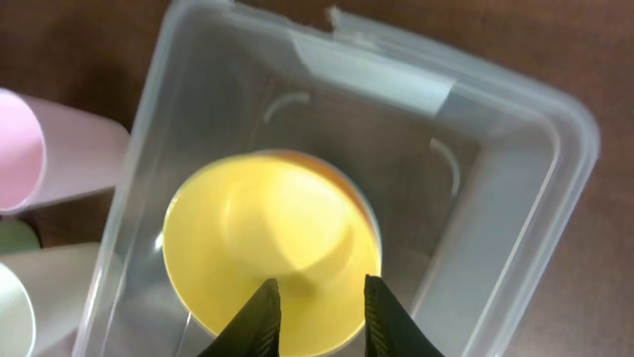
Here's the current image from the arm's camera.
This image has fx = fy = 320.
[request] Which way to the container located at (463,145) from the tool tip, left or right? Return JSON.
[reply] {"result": "right"}
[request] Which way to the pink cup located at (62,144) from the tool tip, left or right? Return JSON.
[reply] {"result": "left"}
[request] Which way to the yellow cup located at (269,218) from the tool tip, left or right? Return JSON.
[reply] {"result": "left"}
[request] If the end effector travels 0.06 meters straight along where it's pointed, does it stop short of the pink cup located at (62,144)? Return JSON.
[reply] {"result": true}
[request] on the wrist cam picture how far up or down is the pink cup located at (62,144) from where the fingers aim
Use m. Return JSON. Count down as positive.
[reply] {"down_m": -0.005}
